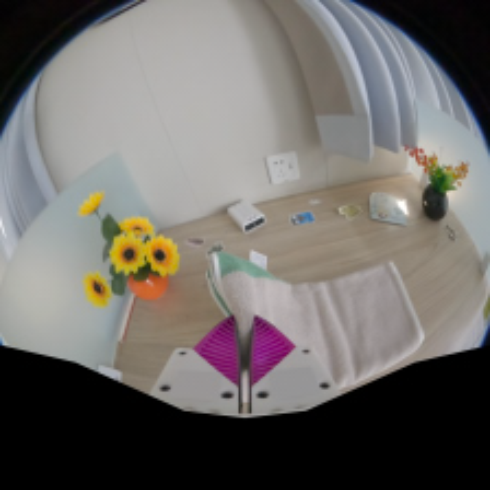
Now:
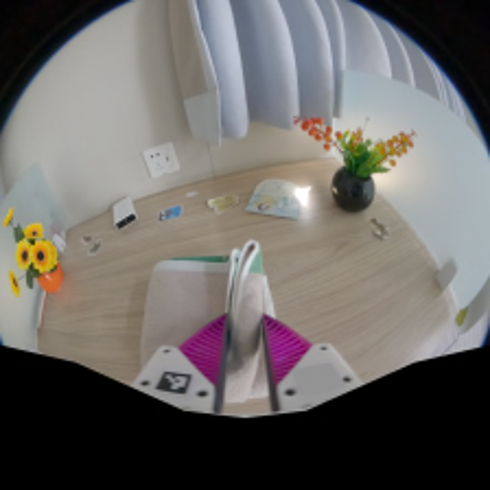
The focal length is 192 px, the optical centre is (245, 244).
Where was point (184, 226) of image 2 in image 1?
[325, 230]
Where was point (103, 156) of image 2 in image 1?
[220, 156]
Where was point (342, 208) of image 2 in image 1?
[429, 217]
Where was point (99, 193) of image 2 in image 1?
[208, 195]
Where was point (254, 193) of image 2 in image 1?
[371, 204]
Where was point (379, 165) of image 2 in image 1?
[452, 185]
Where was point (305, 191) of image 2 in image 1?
[403, 203]
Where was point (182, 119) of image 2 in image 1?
[305, 131]
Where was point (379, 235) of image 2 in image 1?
[452, 237]
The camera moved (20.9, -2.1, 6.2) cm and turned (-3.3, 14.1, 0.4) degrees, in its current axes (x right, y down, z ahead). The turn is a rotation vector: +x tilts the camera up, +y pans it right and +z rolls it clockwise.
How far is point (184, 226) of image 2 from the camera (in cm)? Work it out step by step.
Same point in image 1: (325, 230)
Lens distortion: too large to triangulate
Depth ~ 39.7 cm
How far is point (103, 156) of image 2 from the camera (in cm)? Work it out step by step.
Same point in image 1: (220, 156)
Lens distortion: too large to triangulate
Depth ~ 37.7 cm
